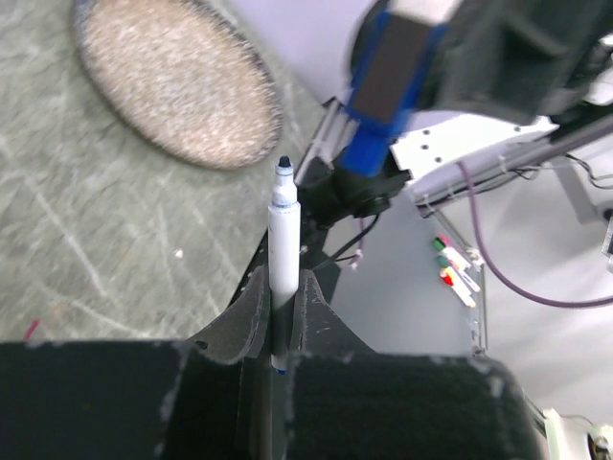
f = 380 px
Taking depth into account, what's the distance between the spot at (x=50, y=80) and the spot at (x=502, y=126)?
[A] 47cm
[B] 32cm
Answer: A
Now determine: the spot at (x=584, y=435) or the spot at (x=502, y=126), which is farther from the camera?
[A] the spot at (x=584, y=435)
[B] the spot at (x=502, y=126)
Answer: A
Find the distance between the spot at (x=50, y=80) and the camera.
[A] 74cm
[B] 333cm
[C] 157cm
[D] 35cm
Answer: D
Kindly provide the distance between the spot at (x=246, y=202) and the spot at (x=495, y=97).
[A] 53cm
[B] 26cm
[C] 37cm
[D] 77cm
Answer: C
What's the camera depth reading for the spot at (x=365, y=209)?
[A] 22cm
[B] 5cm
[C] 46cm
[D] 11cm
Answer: C
